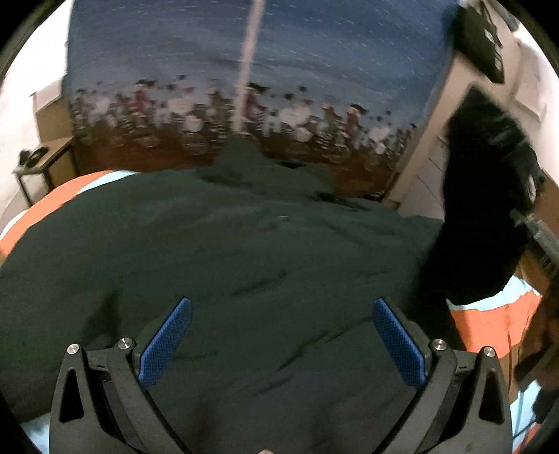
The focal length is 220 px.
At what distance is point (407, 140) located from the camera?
0.765 metres

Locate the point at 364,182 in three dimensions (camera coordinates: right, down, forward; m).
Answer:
(0.366, -0.231, 0.873)

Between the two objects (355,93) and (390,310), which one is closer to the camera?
(390,310)

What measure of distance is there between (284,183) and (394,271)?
0.185 meters

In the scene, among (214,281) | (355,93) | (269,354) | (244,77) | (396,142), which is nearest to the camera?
(269,354)

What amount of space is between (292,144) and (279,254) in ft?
1.910

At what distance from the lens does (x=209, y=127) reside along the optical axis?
1.976 feet

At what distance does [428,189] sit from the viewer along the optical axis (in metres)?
0.924

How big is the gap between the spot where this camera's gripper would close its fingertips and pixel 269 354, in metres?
0.062

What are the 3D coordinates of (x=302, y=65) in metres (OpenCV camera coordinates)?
(0.067, -0.508, 0.493)

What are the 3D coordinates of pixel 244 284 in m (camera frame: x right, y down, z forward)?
(-0.031, 0.042, 0.180)

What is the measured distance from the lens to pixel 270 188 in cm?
28.1

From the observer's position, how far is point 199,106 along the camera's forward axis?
544mm

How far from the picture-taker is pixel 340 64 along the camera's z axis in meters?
0.496

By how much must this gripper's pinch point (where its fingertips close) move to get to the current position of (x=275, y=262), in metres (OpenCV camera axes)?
(-0.004, -0.009, 0.070)

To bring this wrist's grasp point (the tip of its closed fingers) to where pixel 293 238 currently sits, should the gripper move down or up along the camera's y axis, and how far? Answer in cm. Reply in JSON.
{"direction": "up", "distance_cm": 3.2}

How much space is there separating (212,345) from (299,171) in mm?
263

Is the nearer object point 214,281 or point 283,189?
point 214,281

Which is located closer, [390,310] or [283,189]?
[390,310]

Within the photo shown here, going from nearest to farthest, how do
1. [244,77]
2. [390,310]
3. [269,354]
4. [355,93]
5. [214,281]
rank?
1. [390,310]
2. [269,354]
3. [214,281]
4. [244,77]
5. [355,93]

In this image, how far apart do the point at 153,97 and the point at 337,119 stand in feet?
2.029

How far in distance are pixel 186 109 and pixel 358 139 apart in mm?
609

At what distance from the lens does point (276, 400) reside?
12.6cm

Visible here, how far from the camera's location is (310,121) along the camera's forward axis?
2.074ft

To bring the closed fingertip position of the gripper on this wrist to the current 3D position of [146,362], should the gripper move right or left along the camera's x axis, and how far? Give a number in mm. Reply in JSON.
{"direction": "left", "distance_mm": 50}

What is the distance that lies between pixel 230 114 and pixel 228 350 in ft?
2.118

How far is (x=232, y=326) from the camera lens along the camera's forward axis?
0.158 metres
